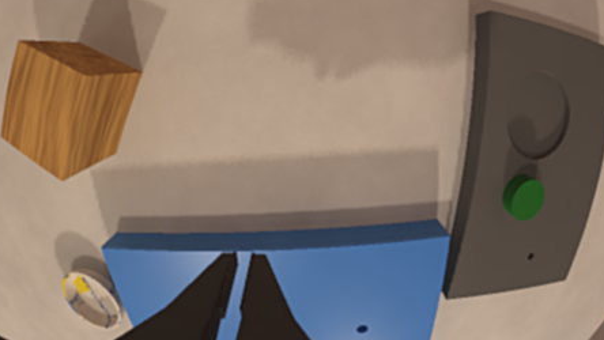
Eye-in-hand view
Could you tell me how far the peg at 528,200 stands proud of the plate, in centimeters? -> ~1 centimetre
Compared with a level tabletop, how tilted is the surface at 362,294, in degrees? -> ~0 deg
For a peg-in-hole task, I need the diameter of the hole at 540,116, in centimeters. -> ~5 centimetres
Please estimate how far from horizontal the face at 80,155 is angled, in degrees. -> ~90 deg
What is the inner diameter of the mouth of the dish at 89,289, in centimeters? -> ~5 centimetres
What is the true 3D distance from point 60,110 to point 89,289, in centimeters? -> ~15 centimetres
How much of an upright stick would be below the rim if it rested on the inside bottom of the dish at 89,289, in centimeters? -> ~1 centimetre
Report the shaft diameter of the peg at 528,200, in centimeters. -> ~2 centimetres
